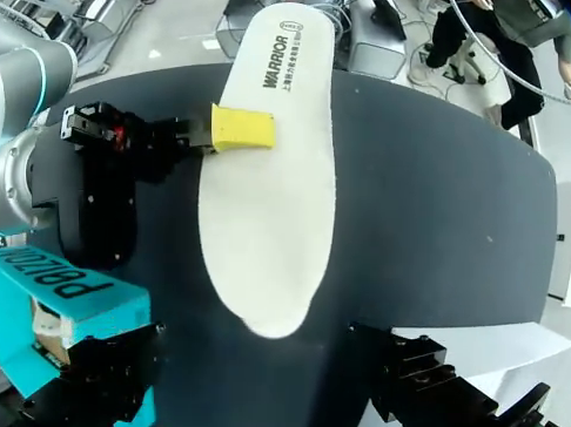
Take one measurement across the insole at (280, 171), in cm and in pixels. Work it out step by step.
Physical size ≈ 8.1 cm
Edges: (201, 171), (334, 171)
Apparent size = 334 - 201 = 133 px
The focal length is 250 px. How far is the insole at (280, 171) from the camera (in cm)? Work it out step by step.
Distance from the camera = focal length × physical size / apparent size = 250 × 8.1 / 133 = 15.2 cm
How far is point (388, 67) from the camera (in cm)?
74.2
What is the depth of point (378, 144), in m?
0.28
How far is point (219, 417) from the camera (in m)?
0.34
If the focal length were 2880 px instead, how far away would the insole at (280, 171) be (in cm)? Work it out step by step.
Distance from the camera = focal length × physical size / apparent size = 2880 × 8.1 / 133 = 175.4 cm
